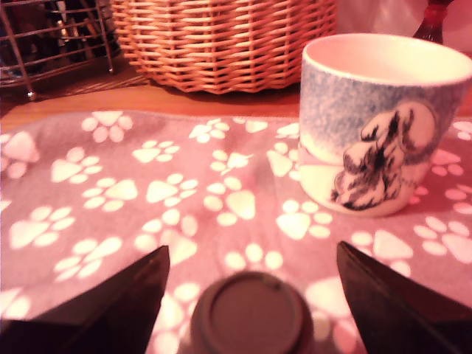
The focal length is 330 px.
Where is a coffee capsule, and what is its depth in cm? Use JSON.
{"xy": [251, 316], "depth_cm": 9.7}
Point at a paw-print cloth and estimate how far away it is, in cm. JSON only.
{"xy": [147, 192], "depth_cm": 20.6}
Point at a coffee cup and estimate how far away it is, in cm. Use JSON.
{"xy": [380, 117], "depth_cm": 15.0}
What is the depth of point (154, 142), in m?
0.25
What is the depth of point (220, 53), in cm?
27.8
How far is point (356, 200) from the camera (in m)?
0.18
